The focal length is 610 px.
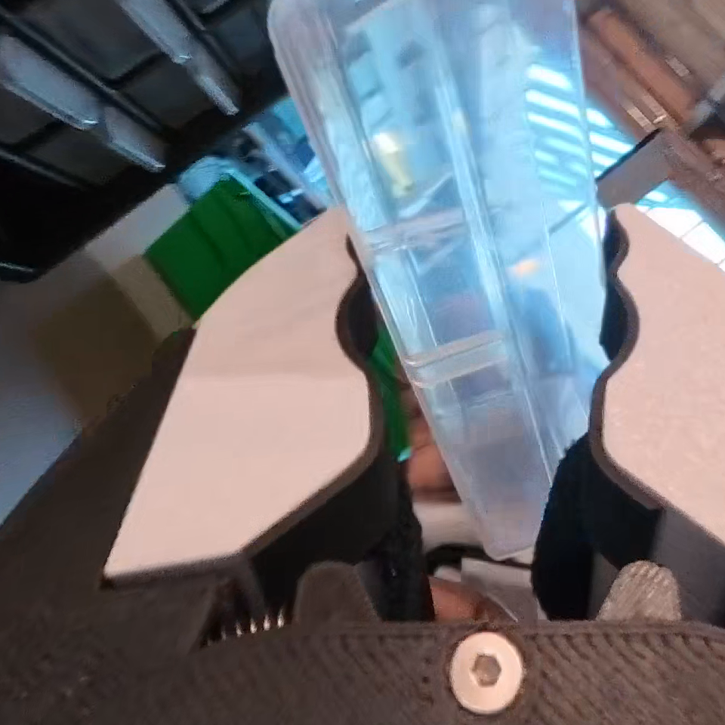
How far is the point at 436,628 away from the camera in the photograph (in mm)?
57

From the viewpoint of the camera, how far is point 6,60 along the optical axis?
0.218m

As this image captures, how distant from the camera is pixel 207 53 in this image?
11.05 inches

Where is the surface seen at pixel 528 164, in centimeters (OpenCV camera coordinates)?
(2.6, -3.1, 8.9)

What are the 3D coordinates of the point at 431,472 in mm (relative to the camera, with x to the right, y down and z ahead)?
(32, 45, 274)

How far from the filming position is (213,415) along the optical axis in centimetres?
8.5

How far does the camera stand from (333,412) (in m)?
0.082

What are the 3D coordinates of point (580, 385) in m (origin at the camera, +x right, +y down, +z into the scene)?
(0.044, 0.005, 0.119)

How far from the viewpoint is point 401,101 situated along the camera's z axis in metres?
0.082

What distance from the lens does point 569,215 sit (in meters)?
0.096

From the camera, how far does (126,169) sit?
32.9 cm

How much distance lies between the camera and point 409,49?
0.077 metres
